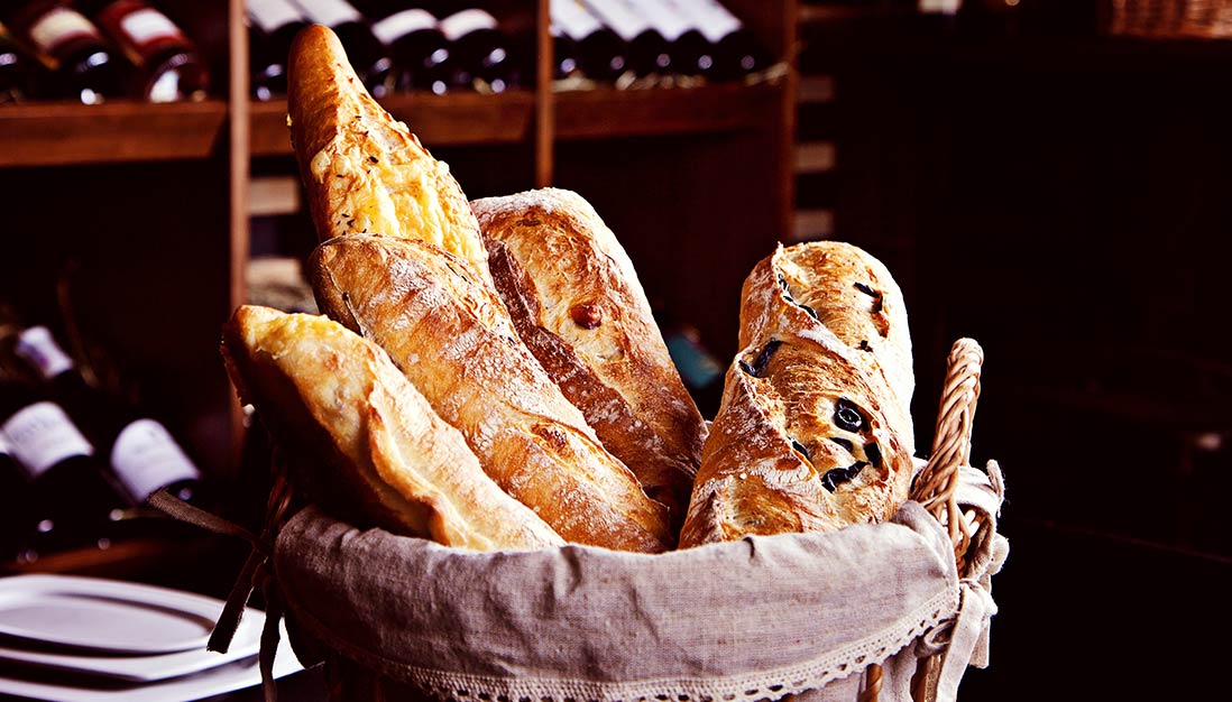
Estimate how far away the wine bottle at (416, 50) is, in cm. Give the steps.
Edge pixels: (411, 8), (411, 91)
Actual span ~ 9.0 cm
Apparent span = 91 - 8 = 83 px
Focal length ~ 2660 px
Depth = focal length * actual span / apparent span = 2660 * 9.0 / 83 = 288.4 cm
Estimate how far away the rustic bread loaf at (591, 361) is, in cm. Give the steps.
Edge pixels: (518, 192), (681, 520)
Actual span ~ 22.5 cm
Apparent span = sqrt((681 - 518)**2 + (520 - 192)**2) = 366 px
Depth = focal length * actual span / apparent span = 2660 * 22.5 / 366 = 163.5 cm
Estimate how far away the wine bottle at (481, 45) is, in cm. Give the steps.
Edge pixels: (468, 8), (496, 92)
Actual span ~ 10.0 cm
Apparent span = sqrt((496 - 468)**2 + (92 - 8)**2) = 89 px
Depth = focal length * actual span / apparent span = 2660 * 10.0 / 89 = 298.9 cm
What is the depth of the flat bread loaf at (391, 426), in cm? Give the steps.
Edge pixels: (240, 307), (473, 550)
Actual span ~ 17.6 cm
Apparent span = sqrt((473 - 240)**2 + (550 - 307)**2) = 337 px
Depth = focal length * actual span / apparent span = 2660 * 17.6 / 337 = 138.9 cm
